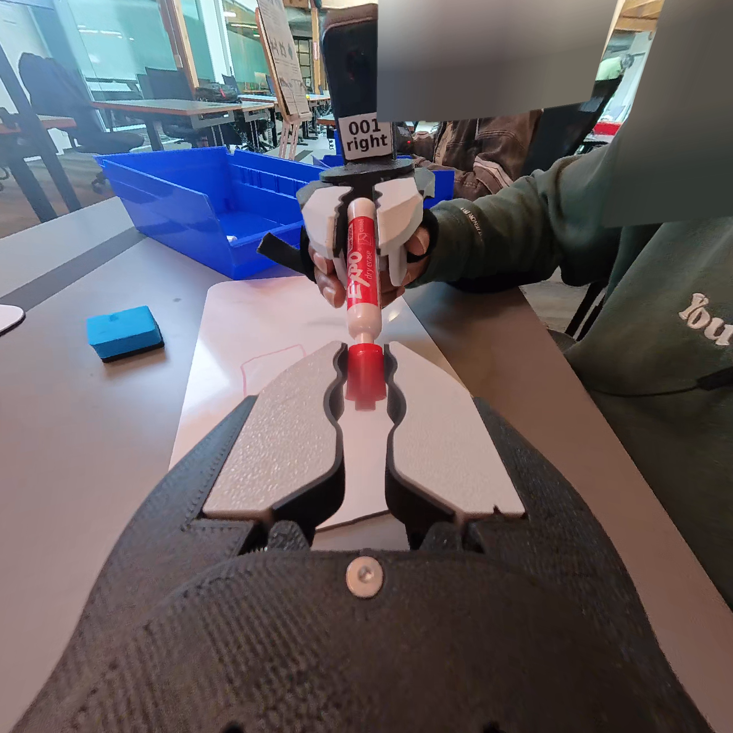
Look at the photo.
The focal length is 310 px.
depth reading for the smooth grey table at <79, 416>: 23 cm.
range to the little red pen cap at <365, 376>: 13 cm.
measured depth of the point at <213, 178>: 56 cm.
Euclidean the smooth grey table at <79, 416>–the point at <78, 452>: 4 cm.
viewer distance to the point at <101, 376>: 26 cm.
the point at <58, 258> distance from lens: 42 cm.
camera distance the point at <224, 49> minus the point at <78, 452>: 473 cm.
